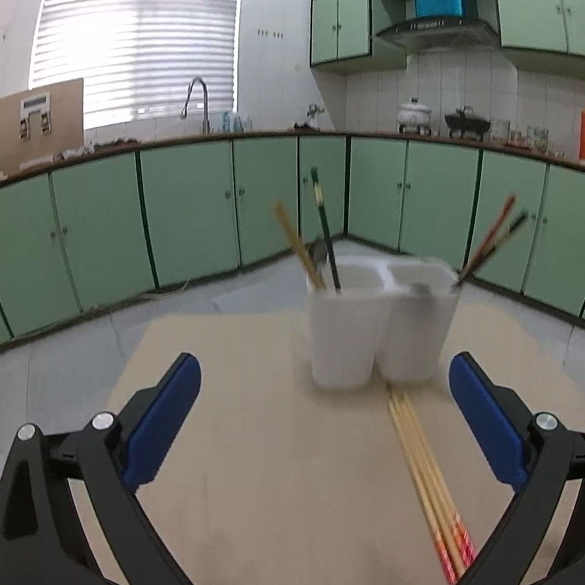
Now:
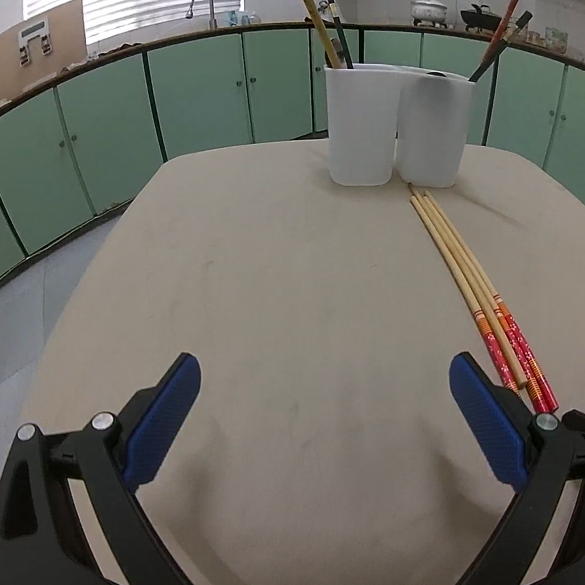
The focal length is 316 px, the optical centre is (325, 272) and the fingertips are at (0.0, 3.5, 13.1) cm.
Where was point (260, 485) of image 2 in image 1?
out of view
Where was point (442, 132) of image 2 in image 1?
[423, 337]
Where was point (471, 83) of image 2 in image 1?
[454, 294]
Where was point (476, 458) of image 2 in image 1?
out of view
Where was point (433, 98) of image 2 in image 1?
[416, 311]
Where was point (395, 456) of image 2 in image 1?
out of view
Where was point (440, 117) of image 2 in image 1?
[422, 324]
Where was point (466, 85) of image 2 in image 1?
[449, 298]
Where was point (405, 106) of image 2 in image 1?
[387, 319]
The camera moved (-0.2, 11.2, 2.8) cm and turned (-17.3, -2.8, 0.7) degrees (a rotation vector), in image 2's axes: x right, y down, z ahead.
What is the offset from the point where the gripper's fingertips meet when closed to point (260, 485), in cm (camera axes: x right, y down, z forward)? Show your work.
In image 1: out of view, so can't triangulate
Depth: about 11.3 cm
Right of the camera: about -2.8 cm
Down from the camera: about 9.3 cm
Offset = (right, down, depth) - fingertips = (-2.8, 9.3, 11.3) - (0.0, 3.5, 13.1) = (-2.8, 5.8, -1.8) cm
Between the fingers? no
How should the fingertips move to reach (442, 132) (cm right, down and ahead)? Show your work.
In image 1: (423, 337)
Lens distortion: too large to triangulate
Depth: about 26.9 cm
Right of the camera: about 11.3 cm
Down from the camera: about -13.5 cm
Offset = (right, down, depth) - fingertips = (11.3, -13.5, 26.9) - (0.0, 3.5, 13.1) = (11.3, -17.0, 13.8) cm
Between the fingers? no
